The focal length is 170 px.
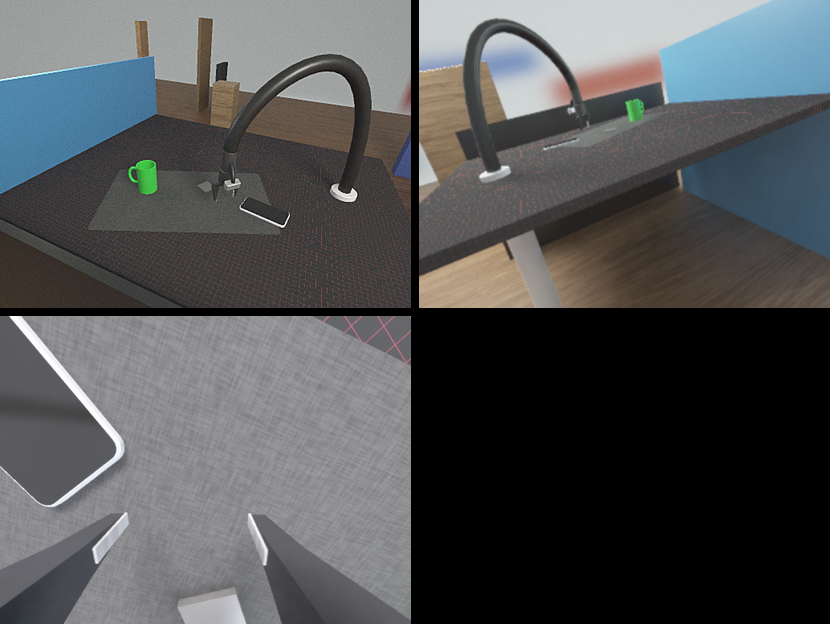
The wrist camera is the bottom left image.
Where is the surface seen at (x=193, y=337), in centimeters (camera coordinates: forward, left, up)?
(10.0, 0.7, 7.6)

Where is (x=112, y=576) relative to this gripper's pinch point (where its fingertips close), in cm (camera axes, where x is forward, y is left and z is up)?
(5.5, 6.9, -6.4)

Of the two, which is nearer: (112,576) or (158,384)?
(158,384)

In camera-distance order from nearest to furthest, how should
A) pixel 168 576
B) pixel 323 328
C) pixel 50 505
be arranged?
pixel 323 328, pixel 50 505, pixel 168 576

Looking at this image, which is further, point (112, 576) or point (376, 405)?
point (112, 576)

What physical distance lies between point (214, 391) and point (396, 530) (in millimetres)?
171

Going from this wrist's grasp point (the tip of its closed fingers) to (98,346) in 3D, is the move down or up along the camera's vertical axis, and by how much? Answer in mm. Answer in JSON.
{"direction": "up", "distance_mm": 98}

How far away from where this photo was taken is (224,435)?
0.376 feet

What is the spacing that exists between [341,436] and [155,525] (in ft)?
0.473

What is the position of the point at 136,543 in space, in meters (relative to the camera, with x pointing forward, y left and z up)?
(0.138, 0.054, -0.059)

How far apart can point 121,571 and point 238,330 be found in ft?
0.631

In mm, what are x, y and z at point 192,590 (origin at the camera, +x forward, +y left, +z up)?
(150, 11, -104)

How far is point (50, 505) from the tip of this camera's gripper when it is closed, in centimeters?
10.2

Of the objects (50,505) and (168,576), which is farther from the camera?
(168,576)

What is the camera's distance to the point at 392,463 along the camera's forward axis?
0.119m

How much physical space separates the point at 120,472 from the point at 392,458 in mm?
187

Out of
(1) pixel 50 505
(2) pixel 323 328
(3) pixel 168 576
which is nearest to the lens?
(2) pixel 323 328

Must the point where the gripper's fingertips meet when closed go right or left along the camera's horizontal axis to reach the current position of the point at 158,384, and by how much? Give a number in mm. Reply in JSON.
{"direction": "left", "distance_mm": 20}

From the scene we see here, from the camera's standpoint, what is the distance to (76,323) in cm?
9.9

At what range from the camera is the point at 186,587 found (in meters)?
0.149

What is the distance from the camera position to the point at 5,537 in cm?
13.7

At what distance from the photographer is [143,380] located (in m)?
0.106

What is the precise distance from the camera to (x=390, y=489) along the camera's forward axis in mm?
124

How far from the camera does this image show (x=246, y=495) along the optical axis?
126 millimetres

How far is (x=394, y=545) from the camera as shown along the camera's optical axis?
0.136m

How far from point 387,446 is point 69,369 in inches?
8.20

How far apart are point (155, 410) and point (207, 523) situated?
88 millimetres
